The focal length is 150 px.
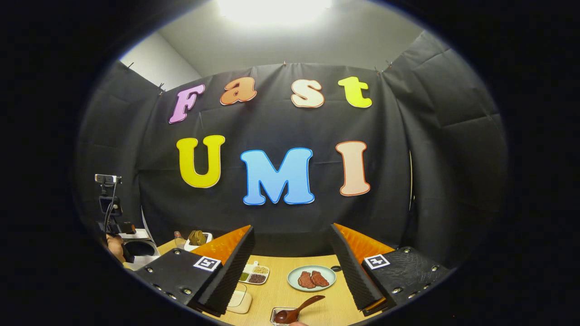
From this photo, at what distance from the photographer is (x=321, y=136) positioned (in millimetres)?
727

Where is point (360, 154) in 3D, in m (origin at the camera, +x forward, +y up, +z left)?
(0.712, 0.072, -0.369)

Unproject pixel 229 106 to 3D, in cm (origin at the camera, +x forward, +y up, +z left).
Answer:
(74.1, 40.3, 36.4)

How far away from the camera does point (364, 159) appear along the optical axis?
712 millimetres

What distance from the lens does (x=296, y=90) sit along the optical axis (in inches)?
29.97

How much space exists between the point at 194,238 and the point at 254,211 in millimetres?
362

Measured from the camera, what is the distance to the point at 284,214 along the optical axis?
690mm

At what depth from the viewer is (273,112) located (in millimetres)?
743

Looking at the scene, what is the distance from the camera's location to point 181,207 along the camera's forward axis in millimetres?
673

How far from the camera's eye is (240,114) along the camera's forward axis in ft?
2.423

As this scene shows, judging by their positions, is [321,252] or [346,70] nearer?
[321,252]

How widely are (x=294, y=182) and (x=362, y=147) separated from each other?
16.71 inches

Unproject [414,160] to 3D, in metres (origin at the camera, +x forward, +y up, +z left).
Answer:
(0.645, 0.044, -0.750)

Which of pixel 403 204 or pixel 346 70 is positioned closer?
pixel 403 204

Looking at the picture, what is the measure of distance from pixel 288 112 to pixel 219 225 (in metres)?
0.810

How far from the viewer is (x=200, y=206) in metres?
0.691

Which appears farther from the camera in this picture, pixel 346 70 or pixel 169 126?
pixel 346 70

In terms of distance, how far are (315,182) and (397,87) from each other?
39.24 inches

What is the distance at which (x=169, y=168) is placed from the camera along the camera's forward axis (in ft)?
2.165

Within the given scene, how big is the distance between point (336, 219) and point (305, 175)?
0.308m

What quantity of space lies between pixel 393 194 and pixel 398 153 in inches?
10.80
